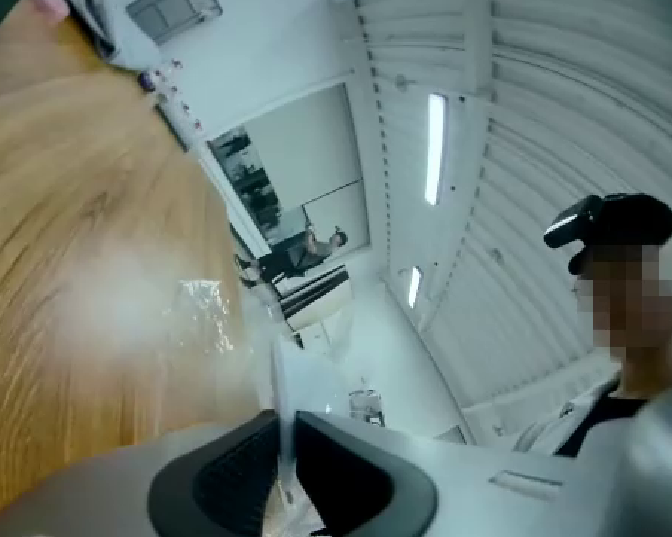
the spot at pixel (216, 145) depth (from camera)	8.7 feet
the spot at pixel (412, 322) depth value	15.3 feet
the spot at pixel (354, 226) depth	16.0 feet
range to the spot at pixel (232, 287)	1.5 feet
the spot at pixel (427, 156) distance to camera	8.9 feet
